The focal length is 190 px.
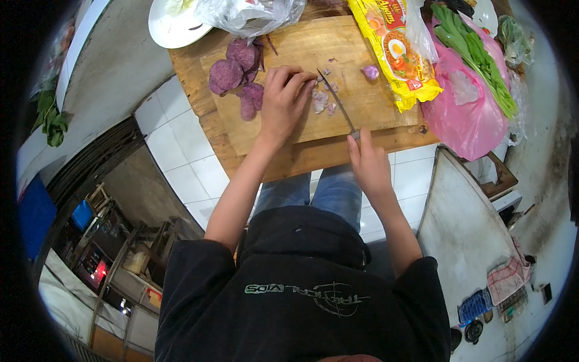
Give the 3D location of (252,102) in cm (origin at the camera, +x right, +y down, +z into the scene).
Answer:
(-8.7, -14.1, 30.6)

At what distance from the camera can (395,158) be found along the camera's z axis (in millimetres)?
1227

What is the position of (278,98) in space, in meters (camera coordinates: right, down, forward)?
(-0.032, -0.122, 0.255)

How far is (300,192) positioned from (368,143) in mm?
322

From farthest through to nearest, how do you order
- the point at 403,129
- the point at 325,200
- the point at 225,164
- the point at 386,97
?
the point at 325,200
the point at 225,164
the point at 403,129
the point at 386,97

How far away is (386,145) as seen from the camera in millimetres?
397

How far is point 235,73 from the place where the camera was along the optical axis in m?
0.26

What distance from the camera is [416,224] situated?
1650 millimetres

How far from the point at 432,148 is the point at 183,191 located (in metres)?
2.25

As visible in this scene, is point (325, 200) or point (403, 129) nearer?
point (403, 129)

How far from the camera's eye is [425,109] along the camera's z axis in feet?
1.03

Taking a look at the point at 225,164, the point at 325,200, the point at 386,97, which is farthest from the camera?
the point at 325,200

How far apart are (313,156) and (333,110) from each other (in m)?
0.13

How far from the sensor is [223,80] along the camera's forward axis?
0.884 feet

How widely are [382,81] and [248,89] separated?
0.24m

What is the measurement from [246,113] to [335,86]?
0.557 ft

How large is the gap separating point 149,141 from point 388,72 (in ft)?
5.46

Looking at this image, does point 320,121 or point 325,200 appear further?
point 325,200

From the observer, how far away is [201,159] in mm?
1390

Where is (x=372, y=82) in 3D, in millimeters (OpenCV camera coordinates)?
(130, -177, 283)

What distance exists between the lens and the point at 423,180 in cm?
136.8

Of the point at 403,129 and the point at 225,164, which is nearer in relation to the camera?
the point at 403,129

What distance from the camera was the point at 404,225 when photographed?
1.041ft
